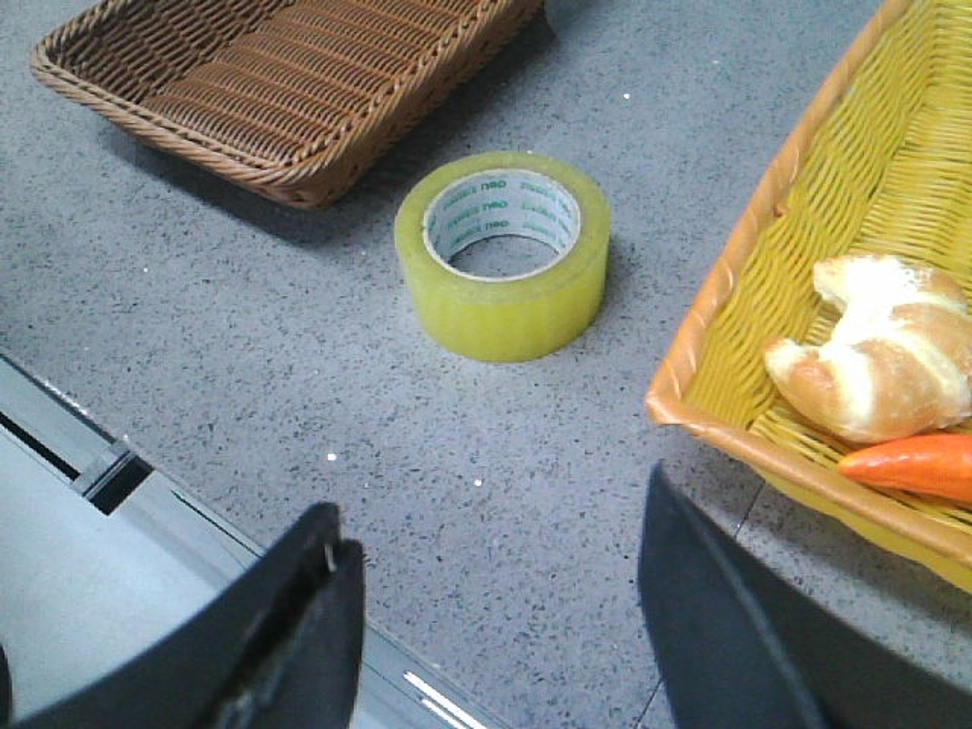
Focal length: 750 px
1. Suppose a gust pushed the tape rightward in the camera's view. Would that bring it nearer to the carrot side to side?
Yes
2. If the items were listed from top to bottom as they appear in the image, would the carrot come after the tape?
Yes
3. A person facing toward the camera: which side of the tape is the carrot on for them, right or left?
Left
